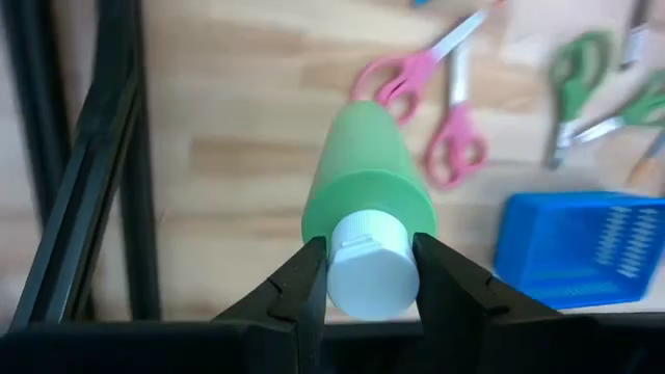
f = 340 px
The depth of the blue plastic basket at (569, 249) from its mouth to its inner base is 2.1 inches.
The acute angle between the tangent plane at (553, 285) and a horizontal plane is 75 deg.
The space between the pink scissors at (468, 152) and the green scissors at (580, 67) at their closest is 2.7 inches.
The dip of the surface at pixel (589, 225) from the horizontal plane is 12 deg.
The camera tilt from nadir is 24 deg.
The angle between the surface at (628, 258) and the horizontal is 67 deg.
